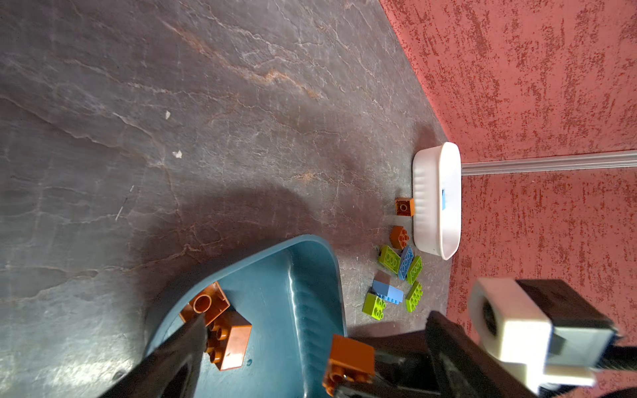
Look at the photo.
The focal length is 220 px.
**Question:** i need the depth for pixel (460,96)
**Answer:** 0.589 meters

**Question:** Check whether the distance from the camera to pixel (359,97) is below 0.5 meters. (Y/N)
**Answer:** Y

